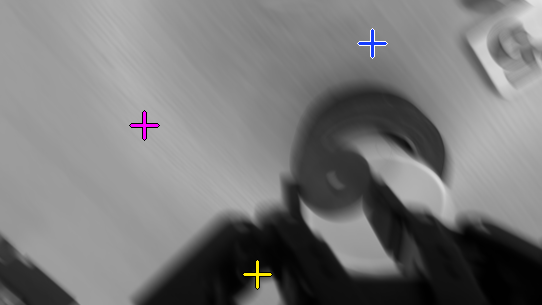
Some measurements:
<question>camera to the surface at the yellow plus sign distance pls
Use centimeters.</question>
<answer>about 12 cm</answer>
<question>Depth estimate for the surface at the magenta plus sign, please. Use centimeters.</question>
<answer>about 34 cm</answer>
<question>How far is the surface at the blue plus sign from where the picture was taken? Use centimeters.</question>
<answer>about 27 cm</answer>
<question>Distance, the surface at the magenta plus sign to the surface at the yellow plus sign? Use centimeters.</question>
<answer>about 26 cm</answer>
